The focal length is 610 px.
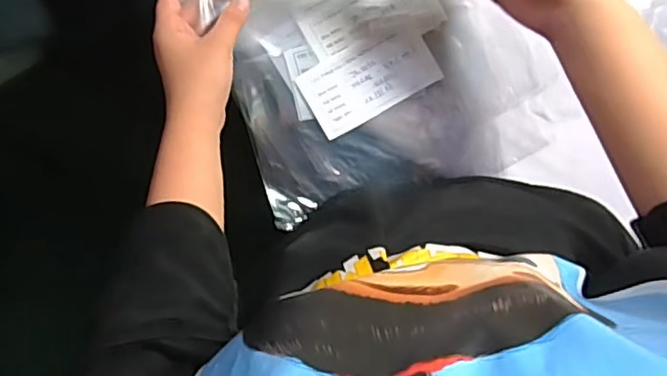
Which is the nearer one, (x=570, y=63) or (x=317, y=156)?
(x=570, y=63)

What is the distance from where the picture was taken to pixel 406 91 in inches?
19.13

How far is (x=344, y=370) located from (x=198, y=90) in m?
0.258

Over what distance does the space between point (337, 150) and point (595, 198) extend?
0.198m

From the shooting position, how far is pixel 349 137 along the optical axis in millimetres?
500

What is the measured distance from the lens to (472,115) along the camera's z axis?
0.489 meters

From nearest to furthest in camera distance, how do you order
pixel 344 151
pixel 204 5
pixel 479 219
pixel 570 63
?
pixel 570 63
pixel 479 219
pixel 204 5
pixel 344 151

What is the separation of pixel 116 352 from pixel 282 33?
0.887 feet

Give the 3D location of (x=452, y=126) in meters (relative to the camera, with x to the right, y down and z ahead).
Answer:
(0.094, -0.051, 0.492)

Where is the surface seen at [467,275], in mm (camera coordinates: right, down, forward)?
(51, 33, 248)

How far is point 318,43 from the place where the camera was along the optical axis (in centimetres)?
47.8

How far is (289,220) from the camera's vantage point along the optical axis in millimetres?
523

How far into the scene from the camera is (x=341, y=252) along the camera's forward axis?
0.394 meters

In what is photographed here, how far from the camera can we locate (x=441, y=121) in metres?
0.492

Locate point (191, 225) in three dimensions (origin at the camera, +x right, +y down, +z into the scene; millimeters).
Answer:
(-86, 21, 366)

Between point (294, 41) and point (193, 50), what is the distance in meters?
0.094

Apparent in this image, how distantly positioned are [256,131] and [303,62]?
2.69 inches

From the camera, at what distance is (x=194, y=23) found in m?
0.453

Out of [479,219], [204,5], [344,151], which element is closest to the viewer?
[479,219]

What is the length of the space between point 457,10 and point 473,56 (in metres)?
0.038

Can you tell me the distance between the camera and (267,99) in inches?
19.26
